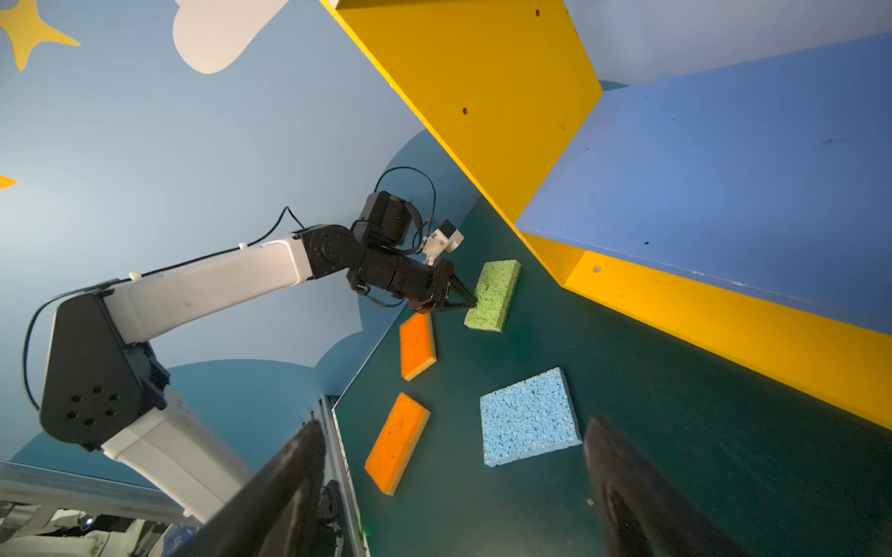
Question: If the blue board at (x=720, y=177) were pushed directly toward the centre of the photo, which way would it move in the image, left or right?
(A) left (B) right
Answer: A

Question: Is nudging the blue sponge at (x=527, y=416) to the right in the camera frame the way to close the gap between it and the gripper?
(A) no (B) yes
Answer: A

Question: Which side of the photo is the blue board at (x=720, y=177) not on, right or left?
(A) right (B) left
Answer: B

